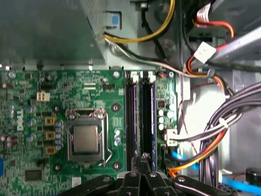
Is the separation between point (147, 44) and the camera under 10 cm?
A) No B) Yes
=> A
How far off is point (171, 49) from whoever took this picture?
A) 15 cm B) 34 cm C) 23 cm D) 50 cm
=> C
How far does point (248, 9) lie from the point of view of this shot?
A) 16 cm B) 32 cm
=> A
